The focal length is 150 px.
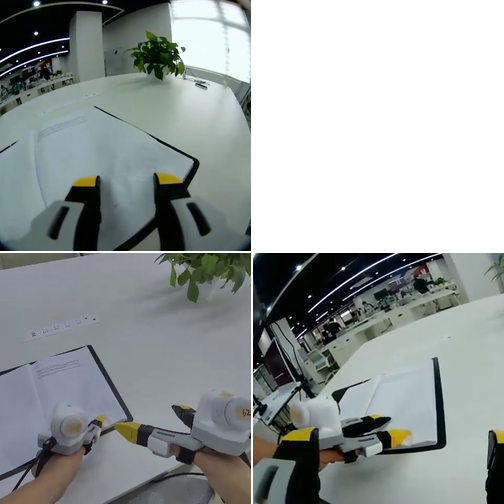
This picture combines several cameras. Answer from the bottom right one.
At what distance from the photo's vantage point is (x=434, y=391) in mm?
327

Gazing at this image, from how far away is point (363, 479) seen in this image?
0.235m

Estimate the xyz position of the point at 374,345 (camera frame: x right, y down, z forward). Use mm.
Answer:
(-27, -234, 1039)

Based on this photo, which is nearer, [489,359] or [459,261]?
[489,359]

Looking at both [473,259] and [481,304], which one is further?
[473,259]

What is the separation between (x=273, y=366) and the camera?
0.684 meters

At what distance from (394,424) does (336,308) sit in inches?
246.26

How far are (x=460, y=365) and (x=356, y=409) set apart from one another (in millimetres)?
327

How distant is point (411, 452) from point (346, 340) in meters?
2.788

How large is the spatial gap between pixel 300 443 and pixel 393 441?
190mm

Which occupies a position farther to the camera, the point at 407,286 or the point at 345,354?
the point at 407,286

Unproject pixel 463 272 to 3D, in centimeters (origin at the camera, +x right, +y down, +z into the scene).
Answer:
(142.1, -185.7, 177.5)

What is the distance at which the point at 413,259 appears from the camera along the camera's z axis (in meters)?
4.595

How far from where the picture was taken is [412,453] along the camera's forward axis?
0.770 ft

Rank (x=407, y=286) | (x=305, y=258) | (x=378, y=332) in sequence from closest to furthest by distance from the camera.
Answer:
(x=305, y=258) < (x=378, y=332) < (x=407, y=286)

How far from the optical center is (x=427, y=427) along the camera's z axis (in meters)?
0.252

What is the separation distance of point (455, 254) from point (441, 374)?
2.702 metres

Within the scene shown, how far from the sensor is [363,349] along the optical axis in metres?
1.126

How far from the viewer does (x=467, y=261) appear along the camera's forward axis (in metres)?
1.625

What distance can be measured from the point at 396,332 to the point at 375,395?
738 mm

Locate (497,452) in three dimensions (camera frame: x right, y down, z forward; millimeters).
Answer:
(69, 47, 59)

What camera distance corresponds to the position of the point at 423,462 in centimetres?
20.8

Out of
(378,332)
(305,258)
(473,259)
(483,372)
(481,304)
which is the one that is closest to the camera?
(483,372)
